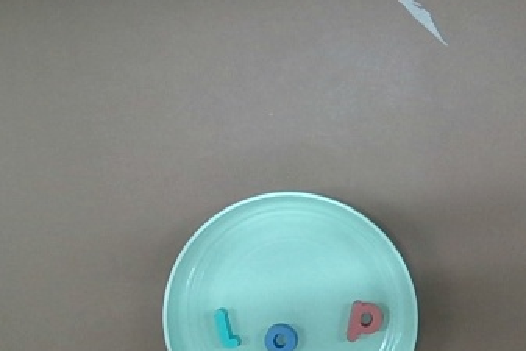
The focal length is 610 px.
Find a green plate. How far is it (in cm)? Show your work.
Position in the image: (284, 258)
Edges: (164, 318), (417, 318)
Size in pixels = 417 - 164 = 253 px
Actual size ≈ 19.7 cm
Depth = focal length · actual size / size in pixels = 610 · 19.7 / 253 = 47.5 cm
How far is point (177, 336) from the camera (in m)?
0.476
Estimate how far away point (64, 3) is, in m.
0.490
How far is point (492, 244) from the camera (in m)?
0.486
